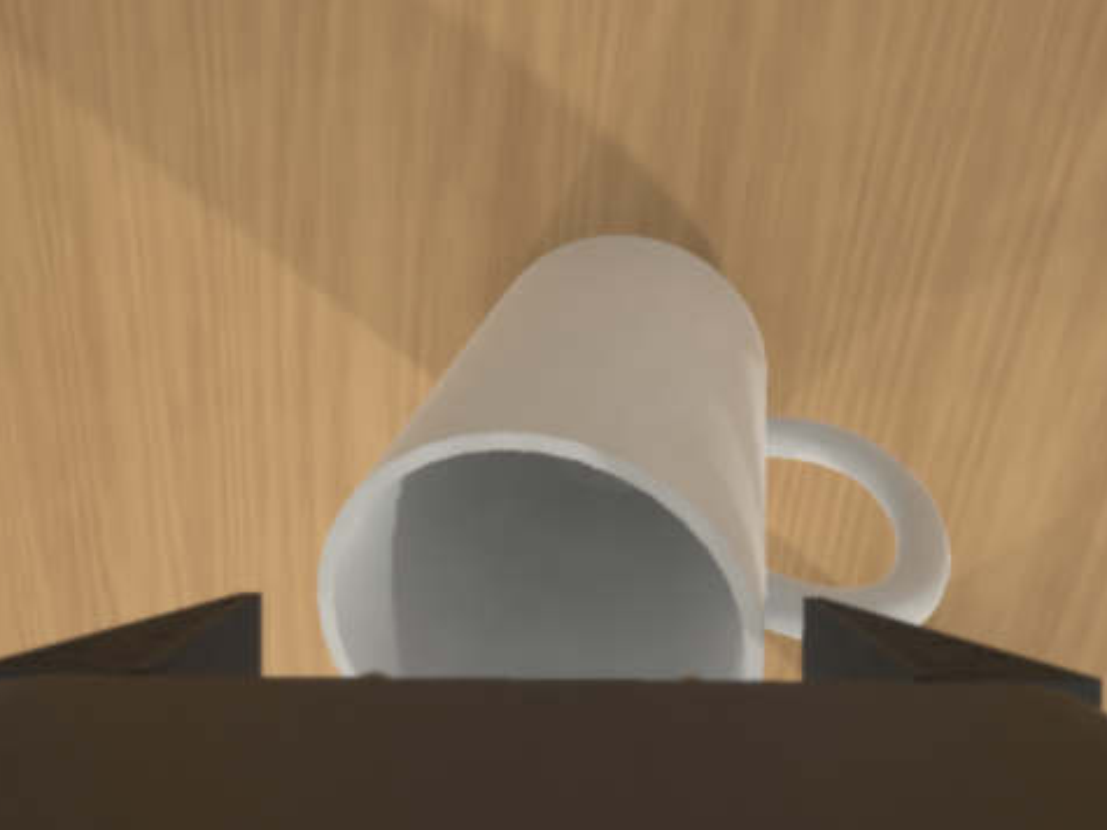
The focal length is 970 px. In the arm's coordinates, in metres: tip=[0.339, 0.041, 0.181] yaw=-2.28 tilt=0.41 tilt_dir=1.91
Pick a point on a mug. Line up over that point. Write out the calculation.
Mug: at (579, 537)
Spot straight below the gripper: (628, 360)
Error right in the picture ~ -0.007 m
Error up in the picture ~ -0.041 m
Picture right, in the arm's axes = (cos(yaw), sin(yaw)) = (cos(-2.28), sin(-2.28)) = (-0.651, -0.759)
Picture up, in the arm's axes = (-sin(yaw), cos(yaw)) = (0.759, -0.651)
Move = error right * picture right + error up * picture up = -0.007 * (-0.651, -0.759) + (-0.041) * (0.759, -0.651) = (-0.027, 0.032) m
Target = tip + move = (0.339, 0.041) + (-0.027, 0.032) = (0.312, 0.073) m
Distance to move = sqrt((-0.027)**2 + 0.032**2) = 0.042 m
Lined up to begin with (within 0.02 m)? 0.042 >= 0.02, so no
